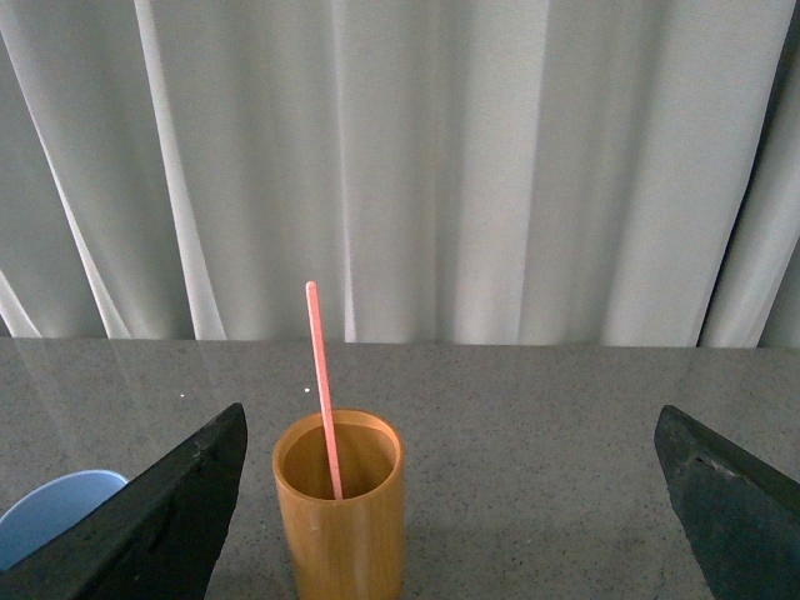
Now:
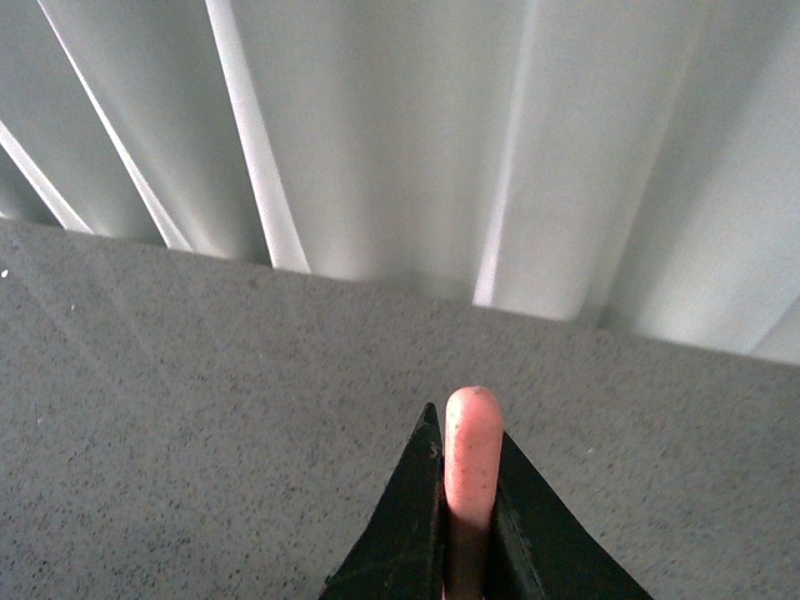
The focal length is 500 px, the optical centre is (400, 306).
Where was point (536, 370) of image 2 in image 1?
[389, 367]
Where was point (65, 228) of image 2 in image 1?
[14, 336]
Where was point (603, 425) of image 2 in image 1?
[432, 387]
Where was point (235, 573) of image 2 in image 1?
hidden
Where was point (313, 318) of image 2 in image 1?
[232, 362]
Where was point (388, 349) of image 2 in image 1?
[288, 371]
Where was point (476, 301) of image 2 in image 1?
[347, 339]
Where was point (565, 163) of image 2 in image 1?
[377, 231]
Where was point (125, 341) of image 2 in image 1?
[83, 396]
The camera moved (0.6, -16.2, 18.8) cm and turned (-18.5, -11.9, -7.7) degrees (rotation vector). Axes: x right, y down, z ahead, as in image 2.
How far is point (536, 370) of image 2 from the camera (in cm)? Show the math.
Match in image 1: (389, 367)
Lens distortion: small
Without the rotation = (389, 367) rotated by (18.5, 11.9, 7.7) degrees = (498, 209)
Shift in y = 209 - 370 = -161 px
Pixels from centre = 209 - 306 = -97 px
Depth = (focal length × move down - pixels from centre × move ahead) / shift = (500 × (-16.2) - (-97) × 18.8) / (-161) = (-8100 - (-1823.6)) / (-161) = -6276.4 / (-161) = 39.0 cm
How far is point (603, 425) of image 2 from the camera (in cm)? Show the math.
Match in image 1: (432, 387)
Lens distortion: small
Without the rotation = (432, 387) rotated by (18.5, 11.9, 7.7) degrees = (539, 235)
Shift in y = 235 - 425 = -190 px
Pixels from centre = 235 - 306 = -71 px
Depth = (focal length × move down - pixels from centre × move ahead) / shift = (500 × (-16.2) - (-71) × 18.8) / (-190) = (-8100 - (-1334.8)) / (-190) = -6765.2 / (-190) = 35.6 cm
